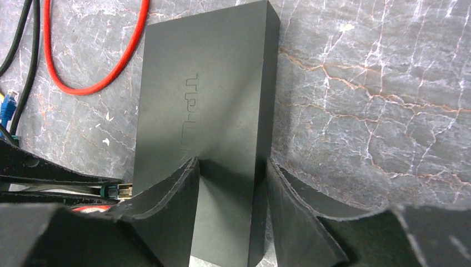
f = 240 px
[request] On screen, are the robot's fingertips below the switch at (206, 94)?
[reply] Yes.
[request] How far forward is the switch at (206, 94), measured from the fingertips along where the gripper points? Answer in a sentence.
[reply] To be level with the switch at (206, 94), the gripper must still advance 3.3 centimeters.
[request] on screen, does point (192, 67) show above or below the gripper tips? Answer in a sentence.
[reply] In the picture, point (192, 67) is above the gripper tips.
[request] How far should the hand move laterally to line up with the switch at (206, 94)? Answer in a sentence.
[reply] For the fingers to line up with the switch at (206, 94), the hand should shift 1.6 centimeters left.
